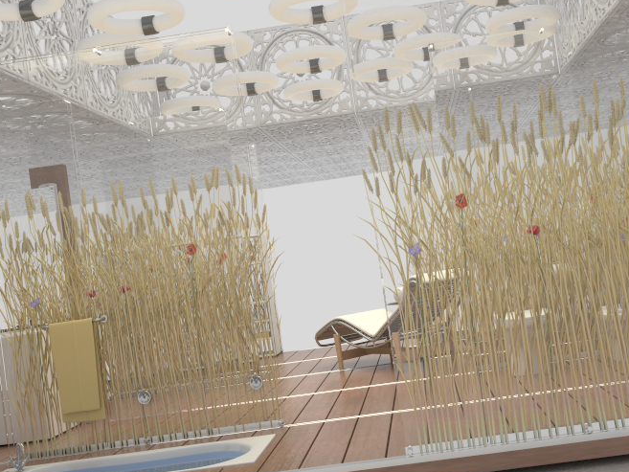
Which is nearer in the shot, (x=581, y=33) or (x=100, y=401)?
(x=581, y=33)

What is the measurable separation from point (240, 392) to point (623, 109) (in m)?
2.94

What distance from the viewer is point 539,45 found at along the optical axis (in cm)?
408

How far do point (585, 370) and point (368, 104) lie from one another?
5.50ft

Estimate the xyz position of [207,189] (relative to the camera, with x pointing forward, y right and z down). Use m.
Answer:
(5.55, -0.69, -0.30)

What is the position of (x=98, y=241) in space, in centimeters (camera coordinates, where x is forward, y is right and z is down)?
(563, -140, 4)

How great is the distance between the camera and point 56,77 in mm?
5686

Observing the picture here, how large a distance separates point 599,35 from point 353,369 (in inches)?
180

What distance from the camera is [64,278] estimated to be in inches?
222

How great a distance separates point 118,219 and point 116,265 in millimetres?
298

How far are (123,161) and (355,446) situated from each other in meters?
2.42

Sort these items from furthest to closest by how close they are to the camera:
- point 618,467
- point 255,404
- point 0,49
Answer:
1. point 0,49
2. point 255,404
3. point 618,467

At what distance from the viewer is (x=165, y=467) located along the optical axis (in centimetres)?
499

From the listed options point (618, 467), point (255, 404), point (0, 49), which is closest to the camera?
point (618, 467)

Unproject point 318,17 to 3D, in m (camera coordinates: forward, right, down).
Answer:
(7.00, 0.03, -1.80)

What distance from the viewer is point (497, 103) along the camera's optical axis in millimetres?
4104

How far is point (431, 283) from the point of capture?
4.13 meters

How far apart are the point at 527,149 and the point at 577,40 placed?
0.59 metres

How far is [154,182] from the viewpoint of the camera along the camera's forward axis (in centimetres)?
559

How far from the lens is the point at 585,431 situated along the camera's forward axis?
4.02 metres

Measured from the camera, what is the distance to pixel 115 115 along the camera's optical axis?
563 centimetres

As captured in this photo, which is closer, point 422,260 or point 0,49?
point 422,260

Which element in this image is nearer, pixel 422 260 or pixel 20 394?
pixel 422 260
